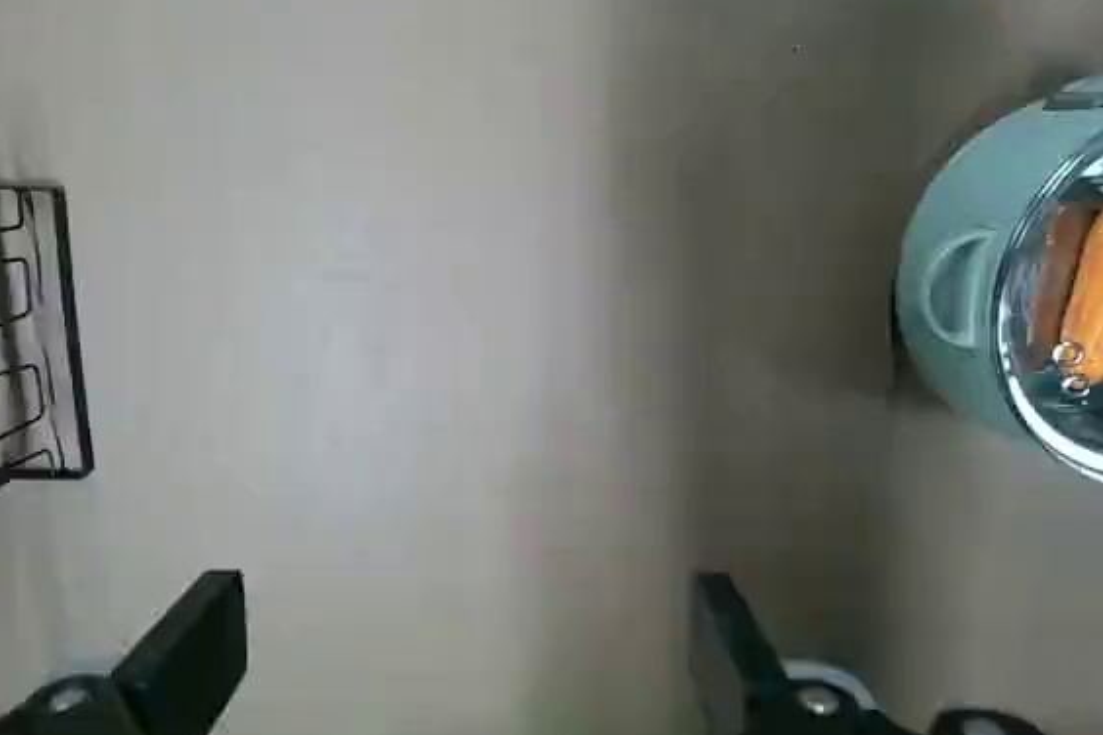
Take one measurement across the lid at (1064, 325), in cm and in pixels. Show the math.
Real size ≈ 18.0 cm
Endpoints: (1064, 161), (1064, 460)
Size in the image = 460 - 161 = 299 px
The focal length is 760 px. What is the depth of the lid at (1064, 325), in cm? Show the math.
Depth = focal length * real size / size in the image = 760 * 18.0 / 299 = 45.8 cm
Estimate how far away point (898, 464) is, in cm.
60.4
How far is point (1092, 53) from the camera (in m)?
0.533
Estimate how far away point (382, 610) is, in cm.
63.5
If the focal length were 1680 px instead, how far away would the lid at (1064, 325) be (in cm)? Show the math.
Depth = focal length * real size / size in the image = 1680 * 18.0 / 299 = 101.1 cm
